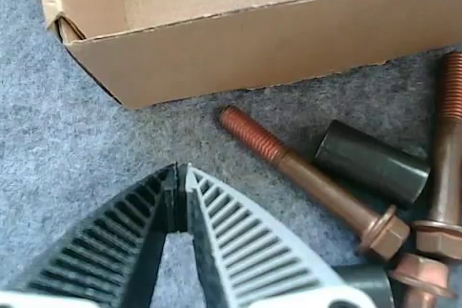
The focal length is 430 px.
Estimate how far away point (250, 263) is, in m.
0.088
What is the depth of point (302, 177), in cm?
14.1
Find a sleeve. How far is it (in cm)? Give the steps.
Location: (371, 161)
Endpoints: (363, 184), (383, 142)
Size in pixels = √((383 − 363)² + (184 − 142)²) = 47 px
Real size ≈ 1.5 cm
Distance from the camera = focal length × real size / size in pixels = 430 × 1.5 / 47 = 13.7 cm
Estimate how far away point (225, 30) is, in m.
0.109
